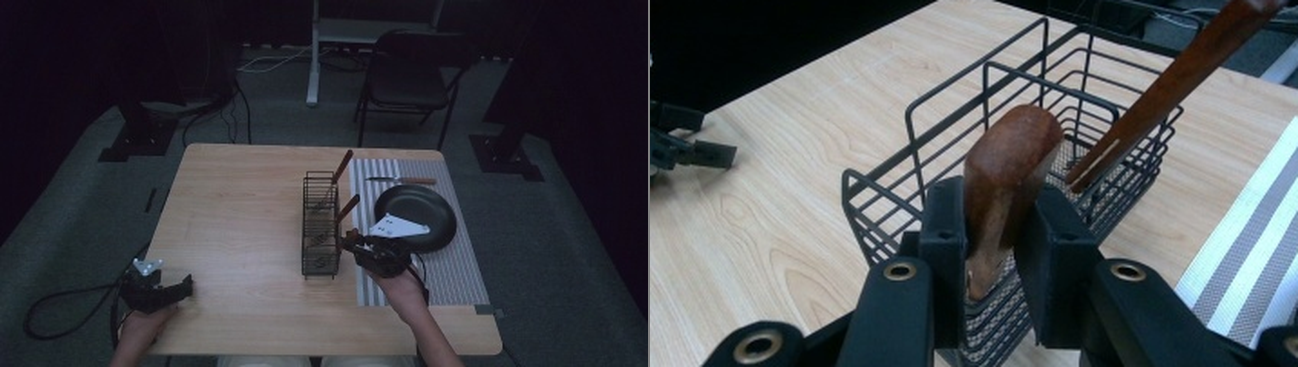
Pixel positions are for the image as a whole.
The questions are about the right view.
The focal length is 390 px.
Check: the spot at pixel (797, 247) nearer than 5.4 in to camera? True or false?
false

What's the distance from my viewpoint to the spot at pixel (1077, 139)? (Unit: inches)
14.2 in

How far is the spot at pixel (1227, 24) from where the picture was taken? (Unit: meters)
0.104 m

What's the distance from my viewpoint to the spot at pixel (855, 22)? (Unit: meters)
0.798 m

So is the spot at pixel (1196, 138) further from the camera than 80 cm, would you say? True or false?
false

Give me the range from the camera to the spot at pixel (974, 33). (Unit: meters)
0.555 m

